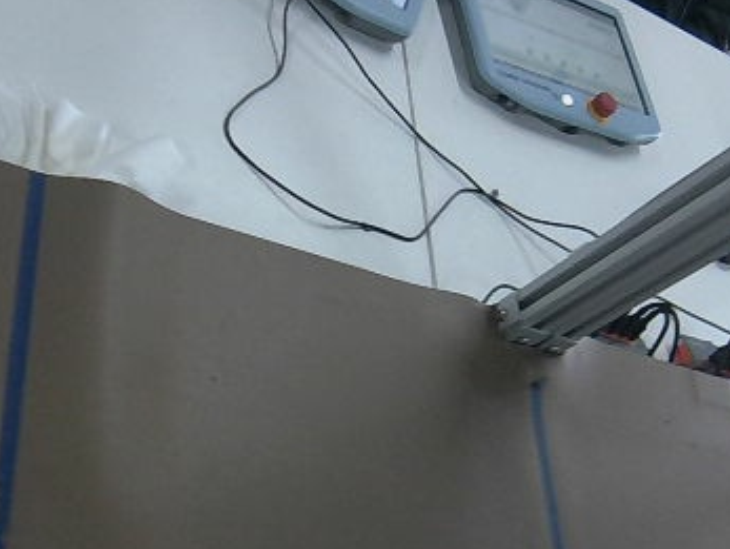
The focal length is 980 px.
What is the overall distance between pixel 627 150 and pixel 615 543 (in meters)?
0.667

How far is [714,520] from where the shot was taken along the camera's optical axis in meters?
0.843

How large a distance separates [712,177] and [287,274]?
27.5 centimetres

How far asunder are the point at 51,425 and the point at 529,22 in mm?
891

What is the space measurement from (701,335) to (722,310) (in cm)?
8.0

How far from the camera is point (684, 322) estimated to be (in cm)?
116.8

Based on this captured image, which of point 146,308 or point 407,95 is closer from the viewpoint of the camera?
point 146,308

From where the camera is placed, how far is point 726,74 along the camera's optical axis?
1.600 metres

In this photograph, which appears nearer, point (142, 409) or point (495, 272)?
point (142, 409)

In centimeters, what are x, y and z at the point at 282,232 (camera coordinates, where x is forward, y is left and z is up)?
(84.1, 7.1, 3.6)

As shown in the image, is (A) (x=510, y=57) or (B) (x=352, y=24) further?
(A) (x=510, y=57)

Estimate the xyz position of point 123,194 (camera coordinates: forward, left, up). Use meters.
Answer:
(0.611, 0.152, 0.050)

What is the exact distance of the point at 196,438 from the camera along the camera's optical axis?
56.1cm

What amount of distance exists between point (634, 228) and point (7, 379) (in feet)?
1.348

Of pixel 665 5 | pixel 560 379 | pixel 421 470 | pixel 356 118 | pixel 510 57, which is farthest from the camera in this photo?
pixel 665 5

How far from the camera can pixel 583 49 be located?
4.203ft

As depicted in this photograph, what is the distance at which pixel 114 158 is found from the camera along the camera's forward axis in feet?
2.503

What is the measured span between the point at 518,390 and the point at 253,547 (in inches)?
11.28

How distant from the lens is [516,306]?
0.748 meters

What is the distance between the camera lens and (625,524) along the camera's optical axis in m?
0.767

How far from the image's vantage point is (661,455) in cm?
83.9

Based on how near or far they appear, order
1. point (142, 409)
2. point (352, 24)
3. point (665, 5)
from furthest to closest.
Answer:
point (665, 5) > point (352, 24) > point (142, 409)

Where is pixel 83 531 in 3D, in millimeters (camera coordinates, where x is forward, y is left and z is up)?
(491, 146, -133)
